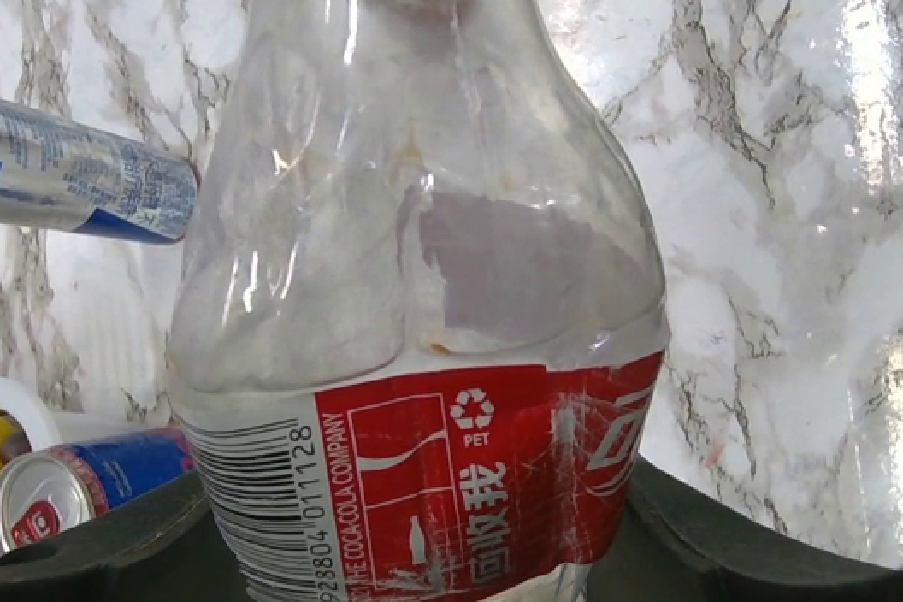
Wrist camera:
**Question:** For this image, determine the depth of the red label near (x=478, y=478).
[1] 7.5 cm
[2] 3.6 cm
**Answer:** [1] 7.5 cm

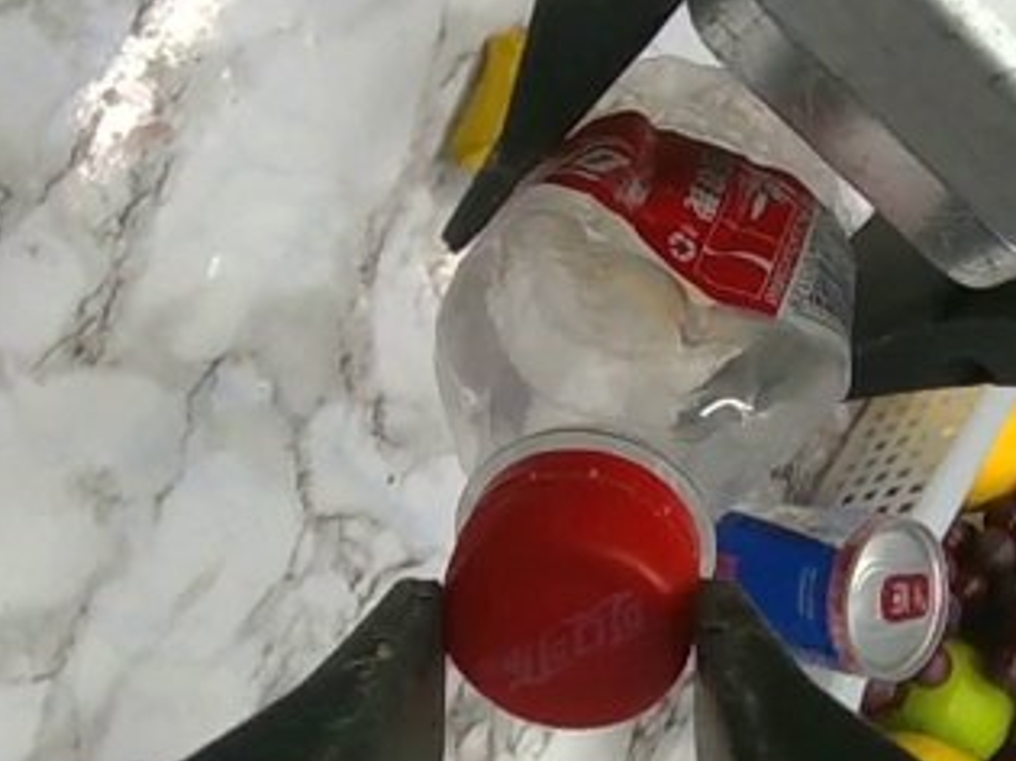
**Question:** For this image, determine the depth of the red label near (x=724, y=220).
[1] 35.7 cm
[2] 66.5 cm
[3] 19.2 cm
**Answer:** [3] 19.2 cm

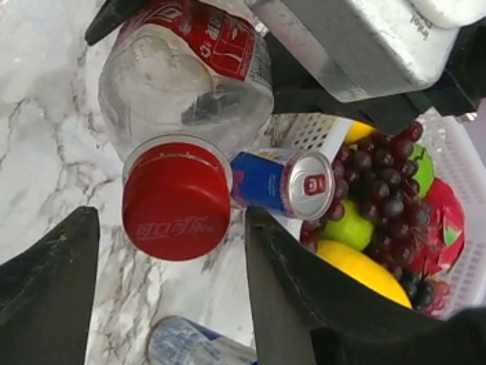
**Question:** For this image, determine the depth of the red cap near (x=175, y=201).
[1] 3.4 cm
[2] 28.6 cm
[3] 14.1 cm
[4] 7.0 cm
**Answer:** [3] 14.1 cm

